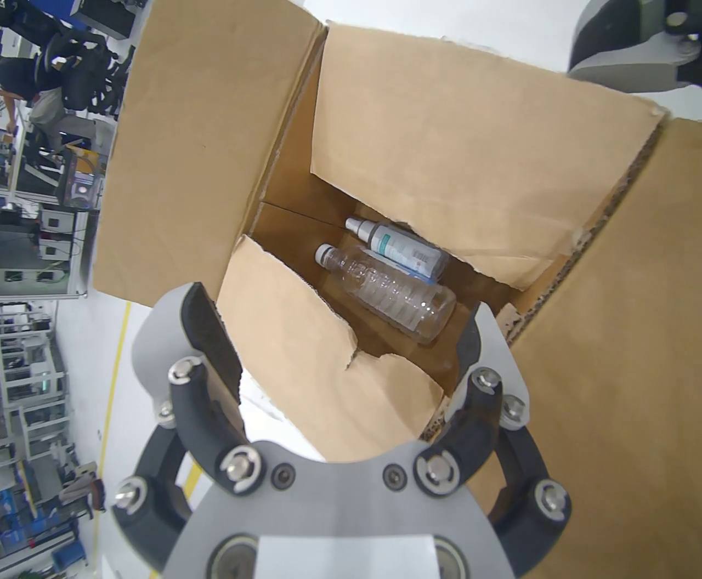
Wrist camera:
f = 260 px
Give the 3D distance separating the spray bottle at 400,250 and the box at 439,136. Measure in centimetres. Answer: About 13.5cm.
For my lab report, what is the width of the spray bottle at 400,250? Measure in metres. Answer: About 0.040m.
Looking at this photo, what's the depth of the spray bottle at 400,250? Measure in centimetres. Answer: About 30.0cm.
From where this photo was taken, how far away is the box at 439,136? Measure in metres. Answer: About 0.180m.
